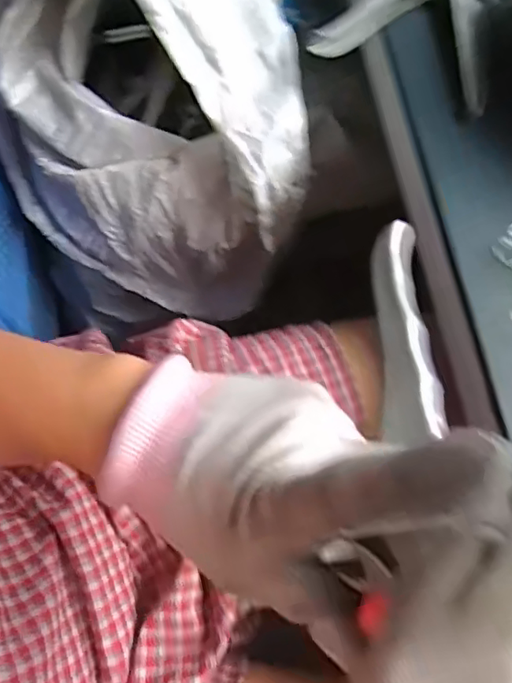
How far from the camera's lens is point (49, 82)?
460 millimetres

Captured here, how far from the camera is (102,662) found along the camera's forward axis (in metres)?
0.328

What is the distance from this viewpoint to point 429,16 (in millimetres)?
385

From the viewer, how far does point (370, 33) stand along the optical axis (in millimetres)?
384

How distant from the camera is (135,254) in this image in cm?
55.5

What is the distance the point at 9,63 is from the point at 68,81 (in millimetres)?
67

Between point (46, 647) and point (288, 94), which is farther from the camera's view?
point (288, 94)

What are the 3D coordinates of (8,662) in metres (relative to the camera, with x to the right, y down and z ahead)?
(-0.120, 0.153, 0.276)

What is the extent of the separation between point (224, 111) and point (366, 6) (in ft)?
0.364

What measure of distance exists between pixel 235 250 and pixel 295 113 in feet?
0.449

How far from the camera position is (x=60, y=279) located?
63.7 centimetres

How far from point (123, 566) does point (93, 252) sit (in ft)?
1.049

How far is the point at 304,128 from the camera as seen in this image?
432 mm

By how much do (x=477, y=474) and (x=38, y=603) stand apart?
10.86 inches

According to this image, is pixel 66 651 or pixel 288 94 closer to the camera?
pixel 66 651

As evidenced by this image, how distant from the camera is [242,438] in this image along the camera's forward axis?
0.632 ft

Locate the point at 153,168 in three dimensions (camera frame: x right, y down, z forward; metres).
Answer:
(-0.086, -0.144, 0.471)

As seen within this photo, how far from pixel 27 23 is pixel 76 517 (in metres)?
0.401

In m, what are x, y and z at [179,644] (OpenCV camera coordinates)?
(-0.046, 0.174, 0.343)

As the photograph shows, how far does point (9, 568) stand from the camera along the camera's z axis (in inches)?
12.47
